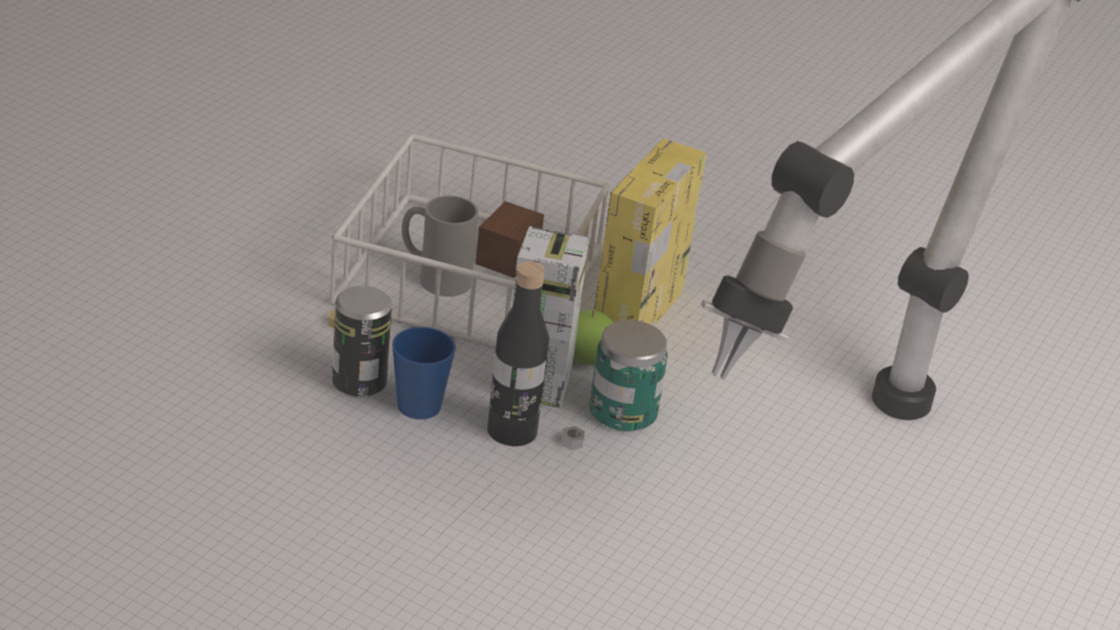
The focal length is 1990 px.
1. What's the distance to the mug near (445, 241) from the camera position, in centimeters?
Approx. 250 centimetres
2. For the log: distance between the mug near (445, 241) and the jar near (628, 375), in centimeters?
Approx. 34 centimetres
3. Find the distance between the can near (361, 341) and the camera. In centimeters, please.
Approx. 231 centimetres
